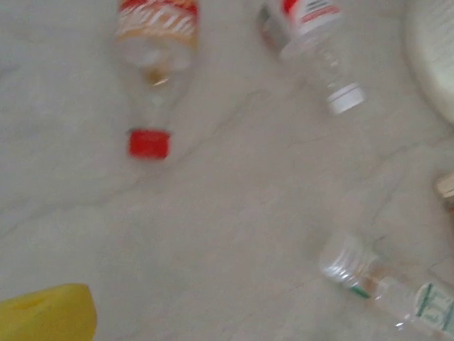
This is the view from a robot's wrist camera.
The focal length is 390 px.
1. Alignment to the red-capped bottle at x=156, y=38, two components please: lateral and vertical.
8.8 cm to the left; 2.7 cm up
2. How far should the hand move laterally to line up with the white-capped bottle at x=308, y=18?
2.6 cm to the right
3. What distance along the pointing axis separates the jaws from the white-capped bottle at x=308, y=18?
27.5 cm
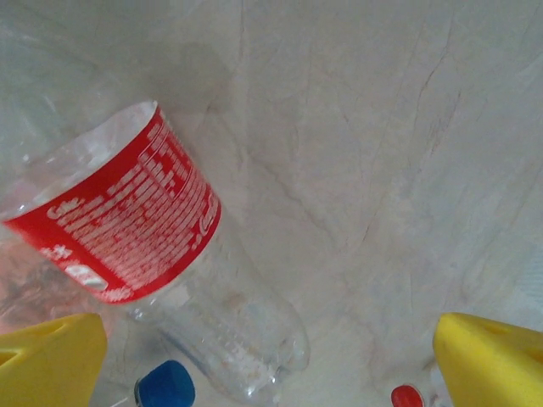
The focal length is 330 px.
4. Alignment to the blue cap, two components please: lateral and vertical.
5.9 cm to the left; 10.5 cm down
5. How far should the hand move laterally to line up with the red label?
4.2 cm to the left
6. What distance along the pointing axis separates the jaws from the red label?
1.9 cm
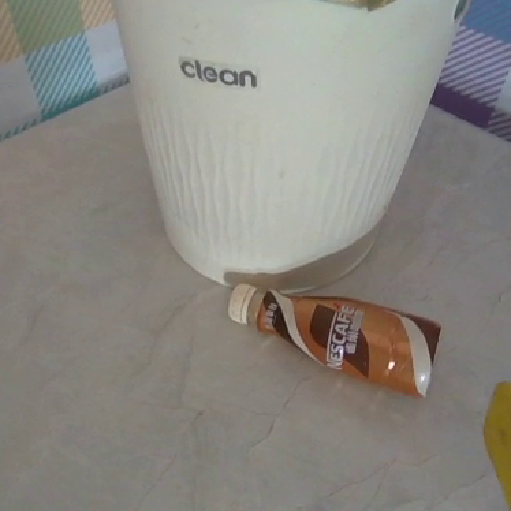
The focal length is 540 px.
7. How far should the hand move laterally to line up with the round cream-white bin at x=264, y=153?
3.4 cm to the right
8. What distance along the pointing axis separates the jaws from the round cream-white bin at x=264, y=153?
26.8 cm
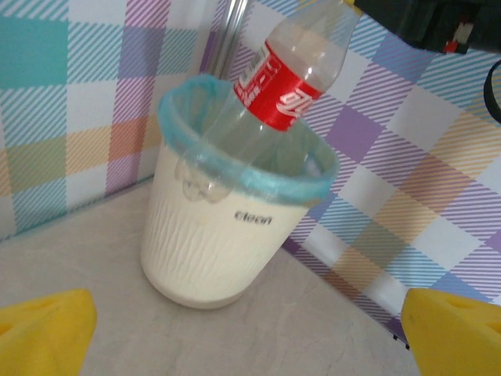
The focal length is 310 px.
9. How far should the hand move laterally to line up with the red label?
2.1 cm to the right
10. What distance along the pointing axis separates the jaws from the red label?
17.7 cm
